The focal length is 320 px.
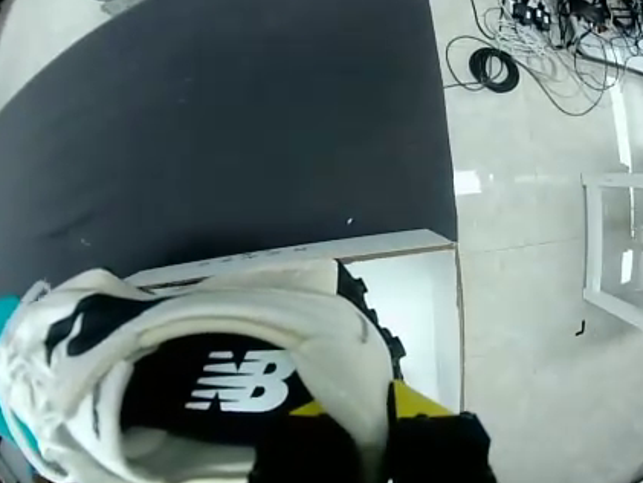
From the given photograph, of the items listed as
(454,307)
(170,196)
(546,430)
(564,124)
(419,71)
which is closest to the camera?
(454,307)

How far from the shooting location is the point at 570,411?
3.878ft

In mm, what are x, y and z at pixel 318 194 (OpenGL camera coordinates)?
(-4, 51, -351)

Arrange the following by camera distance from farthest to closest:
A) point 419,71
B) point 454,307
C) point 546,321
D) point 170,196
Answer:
point 546,321 > point 170,196 > point 419,71 > point 454,307

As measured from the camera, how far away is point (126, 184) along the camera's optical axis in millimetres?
371

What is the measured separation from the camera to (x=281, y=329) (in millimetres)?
99

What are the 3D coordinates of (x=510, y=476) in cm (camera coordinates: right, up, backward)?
(107.4, -138.4, -127.3)

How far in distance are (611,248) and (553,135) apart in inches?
23.26

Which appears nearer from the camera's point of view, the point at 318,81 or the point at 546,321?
the point at 318,81

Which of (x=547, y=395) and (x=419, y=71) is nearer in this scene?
(x=419, y=71)

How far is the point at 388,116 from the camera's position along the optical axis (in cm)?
33.2

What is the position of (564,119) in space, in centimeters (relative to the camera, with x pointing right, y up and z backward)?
(97.7, 54.2, -98.9)

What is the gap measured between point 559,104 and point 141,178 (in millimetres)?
1437

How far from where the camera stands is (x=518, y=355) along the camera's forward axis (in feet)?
3.79

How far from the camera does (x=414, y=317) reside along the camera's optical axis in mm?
352

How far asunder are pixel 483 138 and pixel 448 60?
332mm

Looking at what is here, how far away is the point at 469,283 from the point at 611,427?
5.497 feet

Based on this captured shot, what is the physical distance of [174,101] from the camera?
35.1 cm

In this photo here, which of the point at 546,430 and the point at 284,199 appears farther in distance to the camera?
the point at 546,430

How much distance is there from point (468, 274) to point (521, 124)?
2.098 ft

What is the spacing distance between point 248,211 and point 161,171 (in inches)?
5.19

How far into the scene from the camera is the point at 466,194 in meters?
1.08

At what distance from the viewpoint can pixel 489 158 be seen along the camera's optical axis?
105.5 cm
